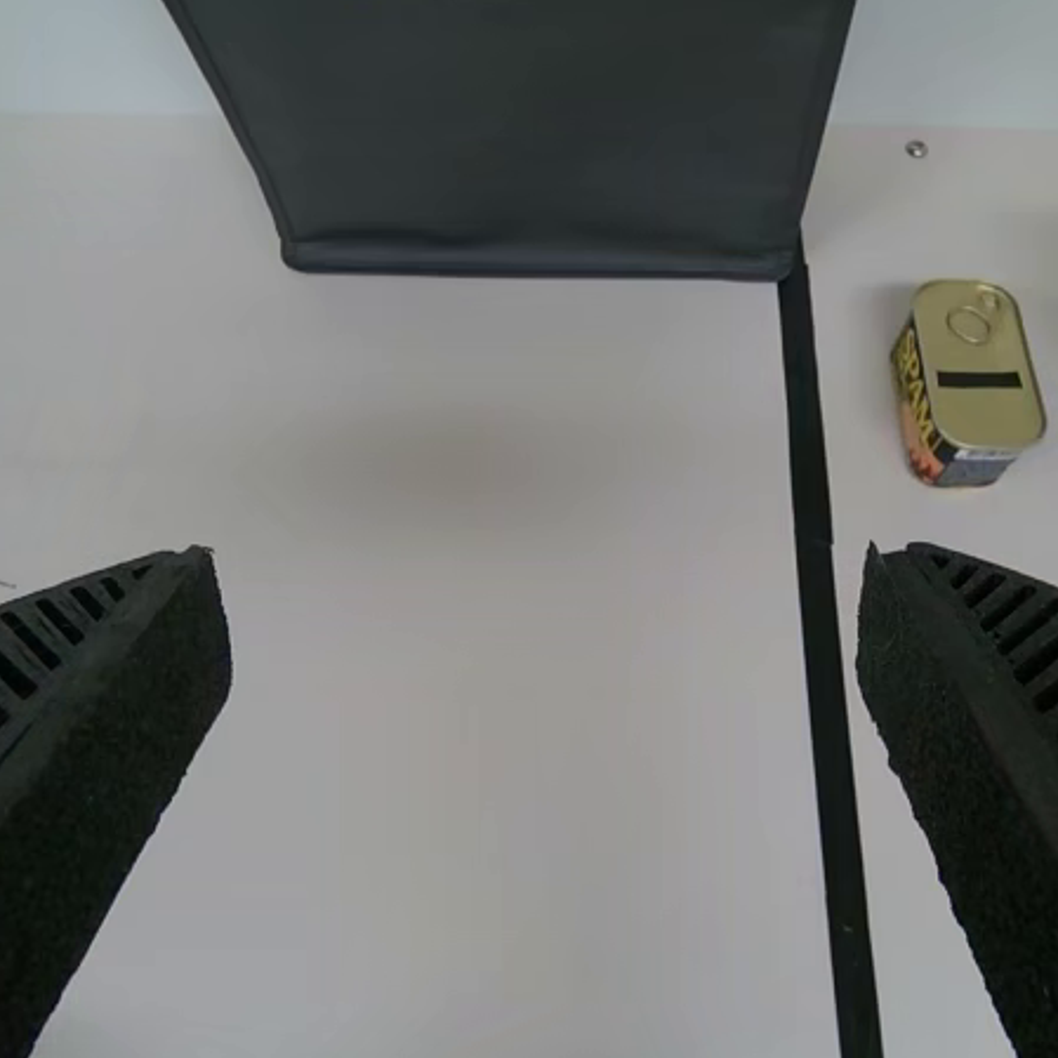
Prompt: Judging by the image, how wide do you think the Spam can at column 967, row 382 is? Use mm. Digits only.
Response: 65

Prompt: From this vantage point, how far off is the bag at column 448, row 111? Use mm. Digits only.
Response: 448

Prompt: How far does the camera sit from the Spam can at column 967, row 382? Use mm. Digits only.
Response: 464

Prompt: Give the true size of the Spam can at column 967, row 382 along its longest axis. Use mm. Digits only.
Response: 109

